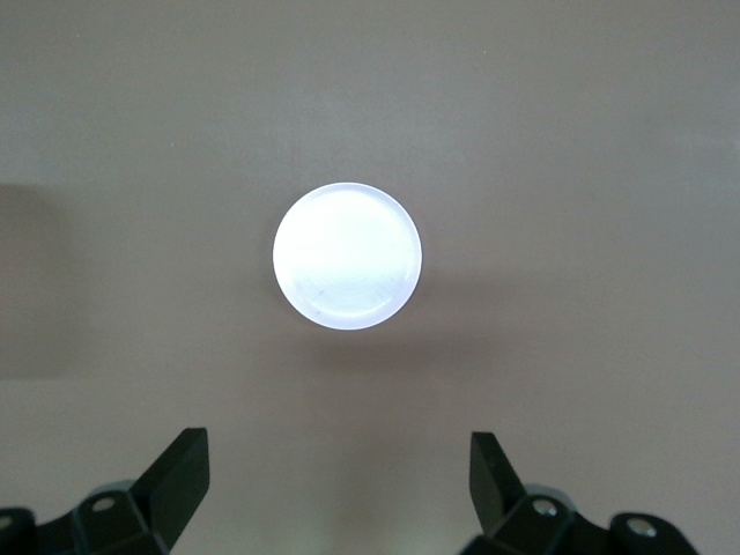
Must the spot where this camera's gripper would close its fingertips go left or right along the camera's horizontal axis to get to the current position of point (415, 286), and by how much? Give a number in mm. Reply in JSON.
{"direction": "right", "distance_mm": 66}

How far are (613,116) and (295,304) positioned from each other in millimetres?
461

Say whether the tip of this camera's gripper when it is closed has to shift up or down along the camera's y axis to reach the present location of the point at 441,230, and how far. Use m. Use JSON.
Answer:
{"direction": "up", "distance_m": 0.122}

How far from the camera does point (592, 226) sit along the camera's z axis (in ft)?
1.877

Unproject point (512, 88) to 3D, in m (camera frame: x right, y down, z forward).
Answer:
(0.171, -0.234, 0.545)

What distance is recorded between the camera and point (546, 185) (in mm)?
564

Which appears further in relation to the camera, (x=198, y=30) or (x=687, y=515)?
(x=687, y=515)

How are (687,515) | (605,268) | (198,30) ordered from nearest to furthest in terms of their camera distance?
(198,30) < (605,268) < (687,515)

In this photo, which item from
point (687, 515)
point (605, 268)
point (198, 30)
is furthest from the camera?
point (687, 515)

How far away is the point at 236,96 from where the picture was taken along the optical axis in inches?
21.47

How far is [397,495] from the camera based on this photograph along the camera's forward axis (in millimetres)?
627

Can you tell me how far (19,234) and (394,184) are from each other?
48.6 cm

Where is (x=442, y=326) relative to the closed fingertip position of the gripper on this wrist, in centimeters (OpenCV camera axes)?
(10.2, 0.3, 42.8)

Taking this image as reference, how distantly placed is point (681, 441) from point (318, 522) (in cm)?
52.3

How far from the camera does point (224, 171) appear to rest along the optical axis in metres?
0.559

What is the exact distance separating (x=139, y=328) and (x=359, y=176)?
352mm

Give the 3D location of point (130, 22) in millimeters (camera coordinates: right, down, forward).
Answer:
(-291, -308, 531)

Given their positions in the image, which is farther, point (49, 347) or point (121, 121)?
point (49, 347)

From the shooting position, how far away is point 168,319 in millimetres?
588

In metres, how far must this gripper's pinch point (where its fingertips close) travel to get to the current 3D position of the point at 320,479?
0.513

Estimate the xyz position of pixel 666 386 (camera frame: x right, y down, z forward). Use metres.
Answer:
(0.401, 0.147, 0.606)

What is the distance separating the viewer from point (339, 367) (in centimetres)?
60.0

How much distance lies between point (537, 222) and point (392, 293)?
0.206 meters

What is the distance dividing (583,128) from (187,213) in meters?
0.508

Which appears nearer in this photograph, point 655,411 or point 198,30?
point 198,30

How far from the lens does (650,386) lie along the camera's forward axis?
606mm

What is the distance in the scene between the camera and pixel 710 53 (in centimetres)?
53.9
